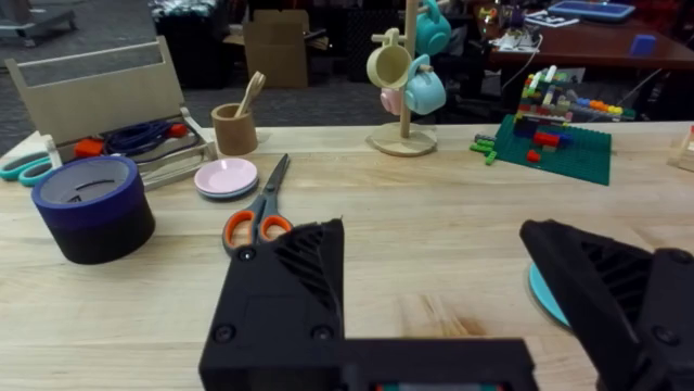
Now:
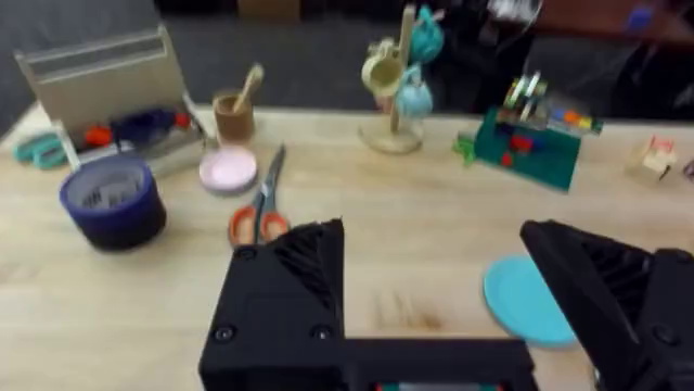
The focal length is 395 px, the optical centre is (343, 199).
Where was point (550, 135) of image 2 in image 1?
[576, 131]
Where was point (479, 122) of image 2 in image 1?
[497, 125]
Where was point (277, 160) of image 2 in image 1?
[280, 166]
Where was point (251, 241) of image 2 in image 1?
[249, 243]
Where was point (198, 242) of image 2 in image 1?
[190, 249]
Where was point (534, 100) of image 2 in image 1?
[555, 86]
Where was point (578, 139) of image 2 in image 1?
[608, 134]
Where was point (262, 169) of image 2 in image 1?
[264, 176]
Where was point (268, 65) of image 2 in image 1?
hidden
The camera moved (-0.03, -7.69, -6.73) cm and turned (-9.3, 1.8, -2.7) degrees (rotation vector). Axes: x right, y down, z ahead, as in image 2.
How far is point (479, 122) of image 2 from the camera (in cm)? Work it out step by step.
In image 1: (497, 125)
Lens distortion: small
Without the rotation = (497, 125) rotated by (9.3, -1.8, 2.7) degrees = (494, 65)
Parallax in y = 65 - 122 = -57 px
Pixels from centre = 65 - 199 = -134 px
Depth = (focal length · move down - pixels from centre · move ahead) / parallax = (395 · (-7.69) - (-134) · (-6.73)) / (-57) = (-3037.55 - 901.82) / (-57) = -3939.37 / (-57) = 69.1 cm
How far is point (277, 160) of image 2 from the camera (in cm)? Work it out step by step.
In image 1: (280, 166)
Lens distortion: small
Without the rotation = (280, 166) rotated by (9.3, -1.8, 2.7) degrees = (268, 96)
Parallax in y = 96 - 160 = -64 px
Pixels from centre = 96 - 199 = -103 px
Depth = (focal length · move down - pixels from centre · move ahead) / parallax = (395 · (-7.69) - (-103) · (-6.73)) / (-64) = (-3037.55 - 693.19) / (-64) = -3730.74 / (-64) = 58.3 cm
